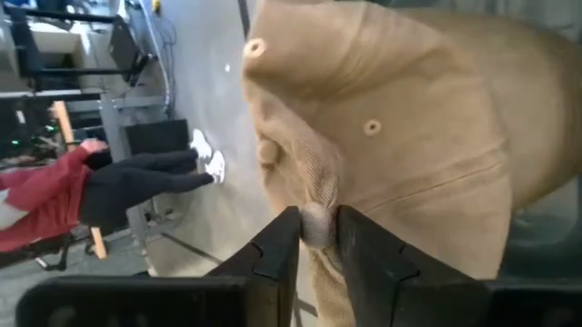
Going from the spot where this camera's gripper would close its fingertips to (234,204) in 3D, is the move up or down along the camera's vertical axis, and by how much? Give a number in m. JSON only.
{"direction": "down", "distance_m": 0.299}

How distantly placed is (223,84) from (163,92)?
1.10 m

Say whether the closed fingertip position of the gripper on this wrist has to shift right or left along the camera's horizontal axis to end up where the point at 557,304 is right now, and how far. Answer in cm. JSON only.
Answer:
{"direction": "right", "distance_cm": 2.2}

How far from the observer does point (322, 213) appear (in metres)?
0.10

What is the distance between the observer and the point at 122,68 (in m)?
2.95

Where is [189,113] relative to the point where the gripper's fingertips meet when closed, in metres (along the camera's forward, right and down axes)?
(2.532, -0.944, -0.489)

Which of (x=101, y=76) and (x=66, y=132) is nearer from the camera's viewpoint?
(x=66, y=132)

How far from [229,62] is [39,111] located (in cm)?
188.8

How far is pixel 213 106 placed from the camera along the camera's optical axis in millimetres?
2317

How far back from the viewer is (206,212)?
2.82 meters

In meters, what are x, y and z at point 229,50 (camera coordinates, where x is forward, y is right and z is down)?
(2.013, -0.438, -0.795)

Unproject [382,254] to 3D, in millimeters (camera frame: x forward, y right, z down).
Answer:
(67, 20, 20)

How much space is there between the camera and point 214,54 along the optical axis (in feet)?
7.10

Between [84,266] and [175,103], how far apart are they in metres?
2.03

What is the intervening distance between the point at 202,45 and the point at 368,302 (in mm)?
2486

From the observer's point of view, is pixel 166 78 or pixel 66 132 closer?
pixel 66 132

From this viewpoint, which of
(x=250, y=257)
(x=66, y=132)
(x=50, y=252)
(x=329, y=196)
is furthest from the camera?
(x=50, y=252)

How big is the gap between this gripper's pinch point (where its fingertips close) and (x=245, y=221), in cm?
230.8

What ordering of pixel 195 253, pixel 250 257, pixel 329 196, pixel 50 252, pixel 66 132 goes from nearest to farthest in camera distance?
1. pixel 250 257
2. pixel 329 196
3. pixel 66 132
4. pixel 50 252
5. pixel 195 253

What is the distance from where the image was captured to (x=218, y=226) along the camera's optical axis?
270.9 centimetres

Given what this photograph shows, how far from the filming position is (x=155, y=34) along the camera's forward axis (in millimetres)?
2791

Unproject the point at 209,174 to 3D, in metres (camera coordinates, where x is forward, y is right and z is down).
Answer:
(2.545, -0.724, 0.075)

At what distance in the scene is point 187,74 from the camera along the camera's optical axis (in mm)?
2513

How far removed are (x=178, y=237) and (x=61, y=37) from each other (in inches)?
116.52

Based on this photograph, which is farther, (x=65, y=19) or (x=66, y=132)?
(x=65, y=19)

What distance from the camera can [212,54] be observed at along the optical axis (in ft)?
7.17

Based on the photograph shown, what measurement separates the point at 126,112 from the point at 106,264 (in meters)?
1.90
